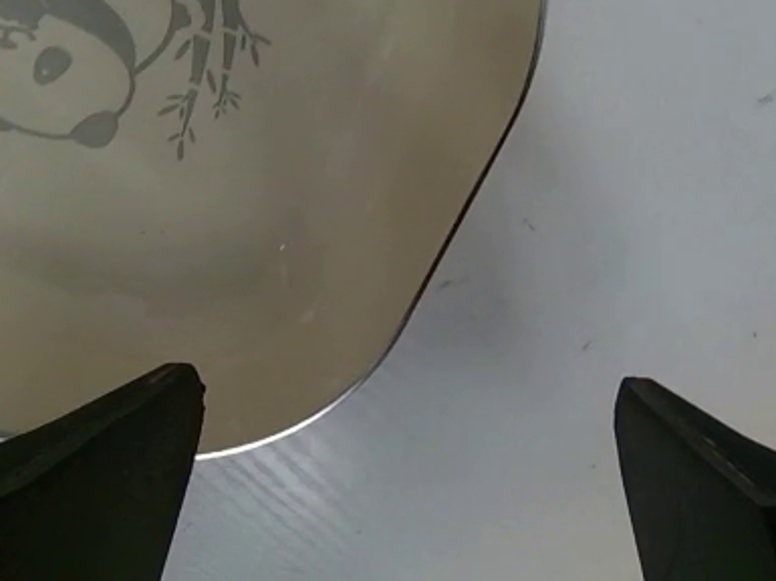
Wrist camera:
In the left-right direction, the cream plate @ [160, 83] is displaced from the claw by fifty-one millimetres to the left.
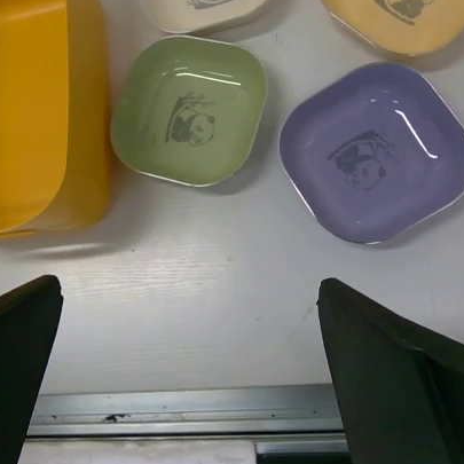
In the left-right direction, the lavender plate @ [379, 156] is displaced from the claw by one hundred sixty-five millimetres to the right.
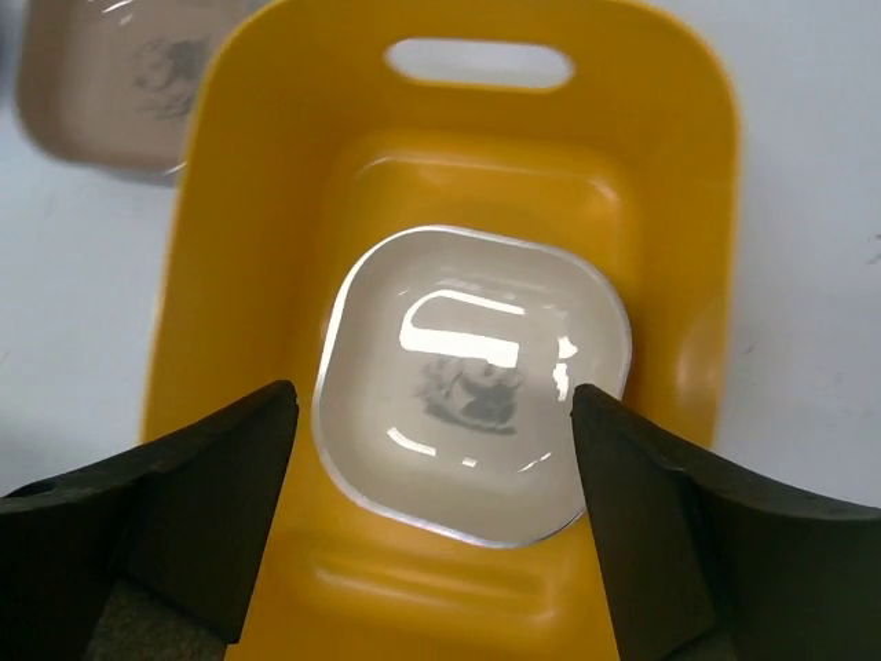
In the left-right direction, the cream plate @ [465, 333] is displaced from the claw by twelve millimetres to the right.
